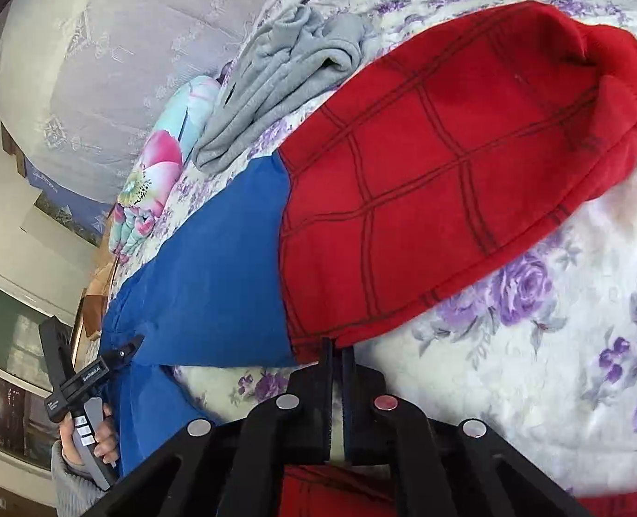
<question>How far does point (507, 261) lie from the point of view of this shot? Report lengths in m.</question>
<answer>0.076m.</answer>
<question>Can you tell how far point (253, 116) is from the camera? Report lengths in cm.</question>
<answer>29.2cm.</answer>
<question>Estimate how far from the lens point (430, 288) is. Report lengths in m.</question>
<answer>0.090m.</answer>
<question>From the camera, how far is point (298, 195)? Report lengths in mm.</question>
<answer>159mm.</answer>
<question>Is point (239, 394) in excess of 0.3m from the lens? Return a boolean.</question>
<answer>False</answer>
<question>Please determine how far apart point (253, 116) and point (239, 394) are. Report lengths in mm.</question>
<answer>284mm.</answer>
